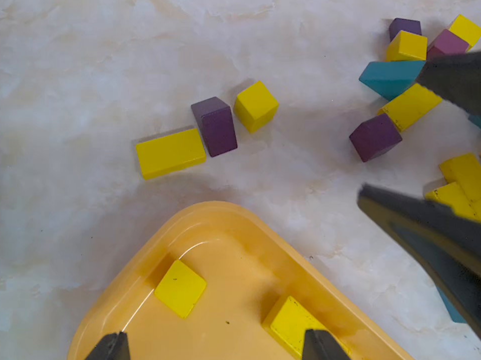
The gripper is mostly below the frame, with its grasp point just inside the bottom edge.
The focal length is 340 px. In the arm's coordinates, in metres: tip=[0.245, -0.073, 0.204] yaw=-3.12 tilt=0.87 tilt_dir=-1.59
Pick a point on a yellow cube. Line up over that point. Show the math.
Yellow cube: pixel (180, 289)
Going straight down, the gripper lands at: (203, 327)
Offset right in the picture: about -0.016 m
Offset up in the picture: about 0.025 m
Picture right, in the arm's axes = (cos(yaw), sin(yaw)) = (cos(-3.12), sin(-3.12)) = (-1.000, -0.022)
Picture up, in the arm's axes = (-sin(yaw), cos(yaw)) = (0.022, -1.000)
Move = offset right * picture right + offset up * picture up = -0.016 * (-1.000, -0.022) + 0.025 * (0.022, -1.000) = (0.017, -0.025) m
Goal = tip + move = (0.245, -0.073) + (0.017, -0.025) = (0.262, -0.098) m
Distance to move = sqrt(0.017^2 + (-0.025)^2) = 0.030 m
Already lined up (within 0.02 m)? 0.030 >= 0.02, so no
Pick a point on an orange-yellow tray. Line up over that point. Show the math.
Orange-yellow tray: pixel (204, 359)
Going straight down, the gripper lands at: (203, 327)
Offset right in the picture: about 0.002 m
Offset up in the picture: about -0.022 m
Picture right, in the arm's axes = (cos(yaw), sin(yaw)) = (cos(-3.12), sin(-3.12)) = (-1.000, -0.022)
Picture up, in the arm's axes = (-sin(yaw), cos(yaw)) = (0.022, -1.000)
Move = offset right * picture right + offset up * picture up = 0.002 * (-1.000, -0.022) + (-0.022) * (0.022, -1.000) = (-0.002, 0.022) m
Goal = tip + move = (0.245, -0.073) + (-0.002, 0.022) = (0.243, -0.051) m
Distance to move = sqrt((-0.002)^2 + 0.022^2) = 0.022 m
Already lined up (within 0.02 m)? 0.022 >= 0.02, so no
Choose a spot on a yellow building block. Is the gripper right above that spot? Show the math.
Yellow building block: pixel (257, 105)
Going straight down, the gripper lands at: (203, 327)
Offset right in the picture: about 0.049 m
Offset up in the picture: about 0.178 m
Picture right, in the arm's axes = (cos(yaw), sin(yaw)) = (cos(-3.12), sin(-3.12)) = (-1.000, -0.022)
Picture up, in the arm's axes = (-sin(yaw), cos(yaw)) = (0.022, -1.000)
Move = offset right * picture right + offset up * picture up = 0.049 * (-1.000, -0.022) + 0.178 * (0.022, -1.000) = (-0.045, -0.179) m
Goal = tip + move = (0.245, -0.073) + (-0.045, -0.179) = (0.200, -0.252) m
Distance to move = sqrt((-0.045)^2 + (-0.179)^2) = 0.185 m
Lined up (within 0.02 m)? 0.185 >= 0.02, so no
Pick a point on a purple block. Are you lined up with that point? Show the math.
Purple block: pixel (214, 114)
Going straight down, the gripper lands at: (203, 327)
Offset right in the picture: about 0.009 m
Offset up in the picture: about 0.168 m
Picture right, in the arm's axes = (cos(yaw), sin(yaw)) = (cos(-3.12), sin(-3.12)) = (-1.000, -0.022)
Picture up, in the arm's axes = (-sin(yaw), cos(yaw)) = (0.022, -1.000)
Move = offset right * picture right + offset up * picture up = 0.009 * (-1.000, -0.022) + 0.168 * (0.022, -1.000) = (-0.005, -0.168) m
Goal = tip + move = (0.245, -0.073) + (-0.005, -0.168) = (0.240, -0.241) m
Distance to move = sqrt((-0.005)^2 + (-0.168)^2) = 0.168 m
Lined up (within 0.02 m)? 0.168 >= 0.02, so no
